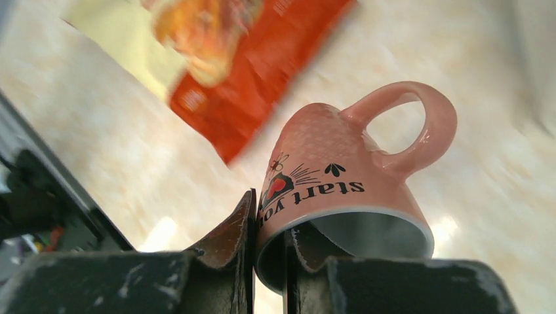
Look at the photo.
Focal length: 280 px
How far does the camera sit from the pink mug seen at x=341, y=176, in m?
0.095
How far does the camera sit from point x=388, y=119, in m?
0.254
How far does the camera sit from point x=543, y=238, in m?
0.220
